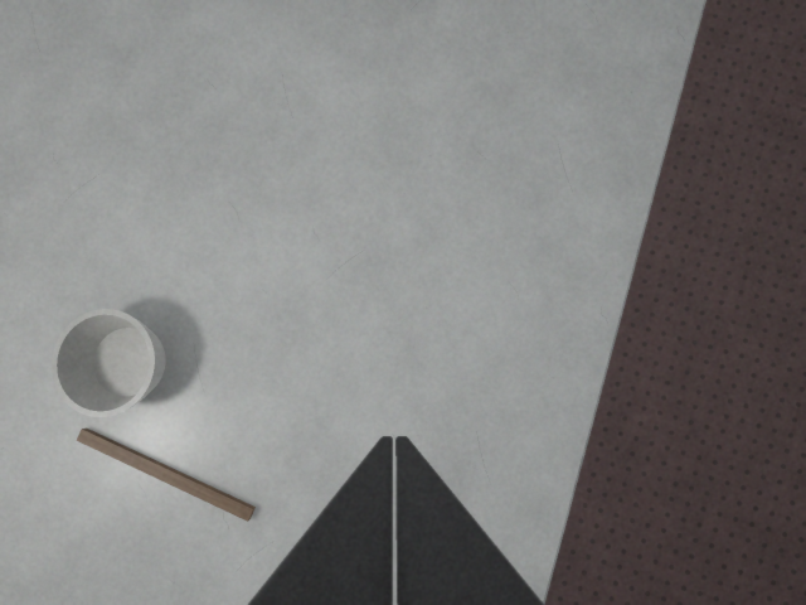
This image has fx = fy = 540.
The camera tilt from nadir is 7°.
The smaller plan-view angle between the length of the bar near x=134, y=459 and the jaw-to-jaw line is 23°.
